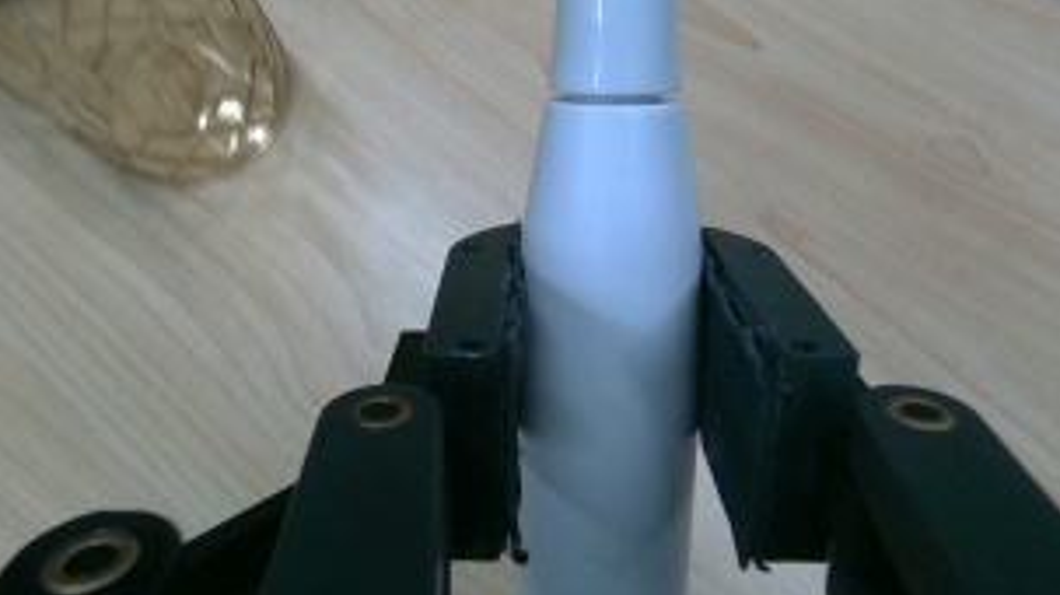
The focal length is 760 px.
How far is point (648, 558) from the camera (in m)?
0.096
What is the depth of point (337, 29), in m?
0.276
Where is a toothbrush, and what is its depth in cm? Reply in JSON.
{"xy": [610, 225], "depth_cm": 8.6}
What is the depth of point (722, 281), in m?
0.091
